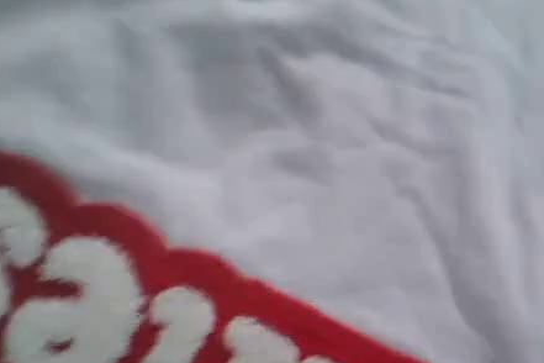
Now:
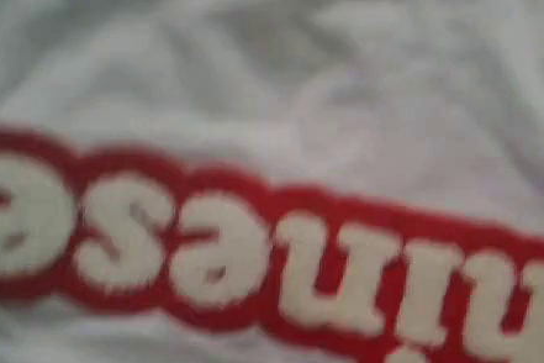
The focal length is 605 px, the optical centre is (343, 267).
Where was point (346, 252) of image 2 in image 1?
[229, 352]
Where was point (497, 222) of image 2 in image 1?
[417, 360]
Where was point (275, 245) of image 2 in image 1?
[146, 322]
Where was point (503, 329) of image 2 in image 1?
out of view
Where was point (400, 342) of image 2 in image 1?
out of view
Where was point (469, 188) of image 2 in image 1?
[392, 312]
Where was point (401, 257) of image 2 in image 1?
out of view
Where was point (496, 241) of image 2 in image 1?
out of view
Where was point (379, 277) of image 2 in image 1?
out of view
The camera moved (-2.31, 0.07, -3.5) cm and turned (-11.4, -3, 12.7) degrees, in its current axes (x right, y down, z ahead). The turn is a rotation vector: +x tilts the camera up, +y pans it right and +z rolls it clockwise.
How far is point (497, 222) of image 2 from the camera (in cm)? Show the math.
Match in image 1: (417, 360)
Lens distortion: small
Without the rotation = (417, 360) rotated by (11.4, 3, -12.7) degrees = (454, 218)
Parallax in x = 454 - 497 = -43 px
Pixels from centre = 454 - 343 = 111 px
Depth = (focal length * move right - pixels from centre * move ahead) / parallax = (605 * (-2.31) - 111 * (-3.5)) / (-43) = (-1397.55 - (-388.5)) / (-43) = -1009.05 / (-43) = 23.5 cm
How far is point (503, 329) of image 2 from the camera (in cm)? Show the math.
Match in image 1: out of view, so can't triangulate
Estimated depth: about 24.1 cm
